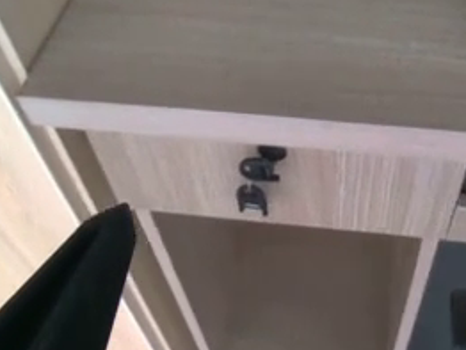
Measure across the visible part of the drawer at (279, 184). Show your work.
Real size ≈ 29.3 cm
Edges: (104, 168), (457, 201)
Apparent size = √((457 − 104)² + (201 − 168)²) = 355 px
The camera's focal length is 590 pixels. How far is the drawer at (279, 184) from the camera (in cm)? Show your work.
Depth = focal length × real size / apparent size = 590 × 29.3 / 355 = 48.7 cm
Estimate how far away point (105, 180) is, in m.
0.557
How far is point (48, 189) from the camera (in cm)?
51.2
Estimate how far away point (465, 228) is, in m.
0.502
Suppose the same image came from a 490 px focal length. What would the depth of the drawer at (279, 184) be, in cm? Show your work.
Depth = focal length × real size / apparent size = 490 × 29.3 / 355 = 40.4 cm
